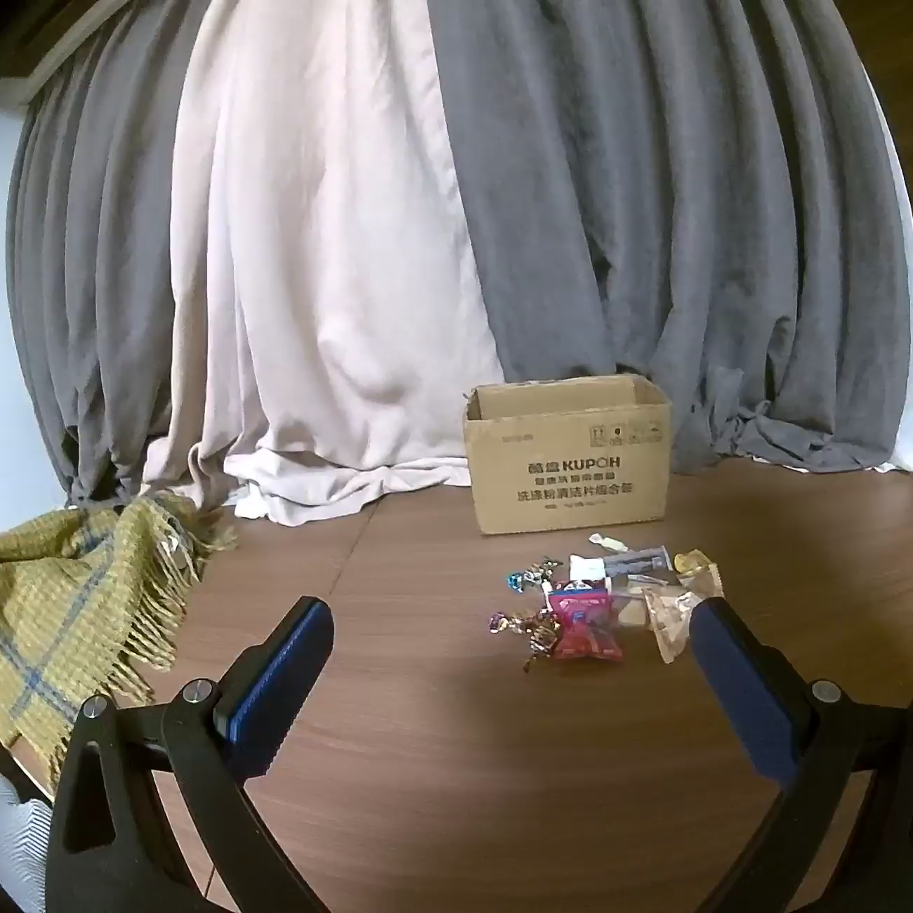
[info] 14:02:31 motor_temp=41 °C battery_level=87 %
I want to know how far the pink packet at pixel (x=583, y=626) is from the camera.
13.3 inches
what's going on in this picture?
a two-fingered gripper is facing a small pile of wrapped snacks and a cardboard box on a wooden surface, with curtains behind.
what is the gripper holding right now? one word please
nothing
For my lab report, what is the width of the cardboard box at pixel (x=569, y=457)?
8.9 inches
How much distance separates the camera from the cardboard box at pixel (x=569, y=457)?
18.3 inches
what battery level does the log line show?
the battery level is 87 %.
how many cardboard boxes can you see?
there's one cardboard box.
